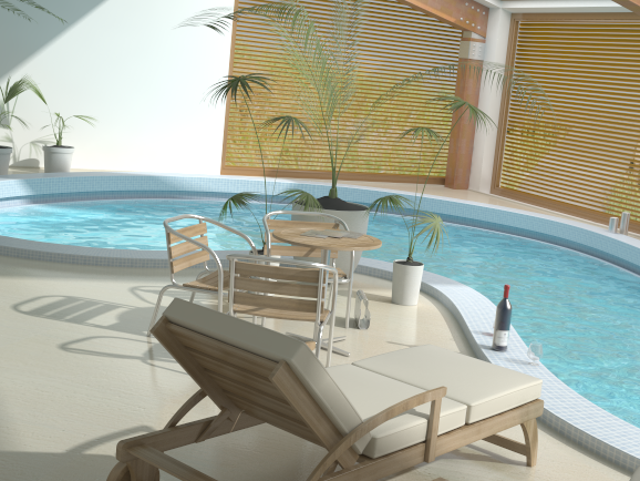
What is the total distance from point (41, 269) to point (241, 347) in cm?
479

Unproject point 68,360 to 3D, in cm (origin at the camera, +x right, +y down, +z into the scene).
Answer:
(-141, 67, 571)

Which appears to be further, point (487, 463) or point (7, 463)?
point (487, 463)

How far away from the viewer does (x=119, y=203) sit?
1320 cm

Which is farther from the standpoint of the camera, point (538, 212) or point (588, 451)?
point (538, 212)

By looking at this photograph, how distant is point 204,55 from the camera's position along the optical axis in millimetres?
14551

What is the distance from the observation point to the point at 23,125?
540 inches

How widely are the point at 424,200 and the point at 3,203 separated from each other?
5.75 m

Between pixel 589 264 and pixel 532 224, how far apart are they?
1614mm

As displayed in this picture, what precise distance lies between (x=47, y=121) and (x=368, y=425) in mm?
11168

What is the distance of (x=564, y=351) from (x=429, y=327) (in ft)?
4.43

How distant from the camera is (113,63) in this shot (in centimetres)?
1404

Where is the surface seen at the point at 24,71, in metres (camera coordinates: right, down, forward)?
(-3.96, -2.29, 13.59)

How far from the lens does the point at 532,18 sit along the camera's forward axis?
15.3 meters

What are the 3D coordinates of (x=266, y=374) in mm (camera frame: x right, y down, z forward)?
(-185, 466, 3482)

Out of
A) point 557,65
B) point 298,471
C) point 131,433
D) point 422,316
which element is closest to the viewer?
point 298,471

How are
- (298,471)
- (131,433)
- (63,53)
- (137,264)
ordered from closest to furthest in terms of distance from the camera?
1. (298,471)
2. (131,433)
3. (137,264)
4. (63,53)

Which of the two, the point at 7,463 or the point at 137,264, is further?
the point at 137,264

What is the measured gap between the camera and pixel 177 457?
4.49 metres

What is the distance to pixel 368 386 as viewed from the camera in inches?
168

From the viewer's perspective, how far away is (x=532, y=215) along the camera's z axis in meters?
13.4

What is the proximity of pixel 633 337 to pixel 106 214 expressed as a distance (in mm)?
6658

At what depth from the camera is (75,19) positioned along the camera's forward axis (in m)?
13.7
